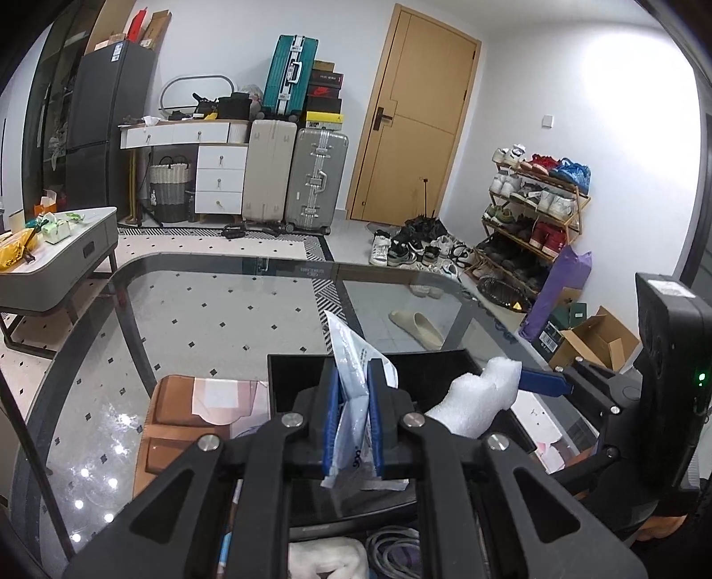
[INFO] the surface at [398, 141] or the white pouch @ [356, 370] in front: the white pouch @ [356, 370]
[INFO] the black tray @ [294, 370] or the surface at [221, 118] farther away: the surface at [221, 118]
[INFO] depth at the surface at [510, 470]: 0.05 m
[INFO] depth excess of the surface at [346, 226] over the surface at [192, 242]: 0.78 m
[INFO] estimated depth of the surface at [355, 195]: 2.32 m
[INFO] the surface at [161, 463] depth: 0.14 m
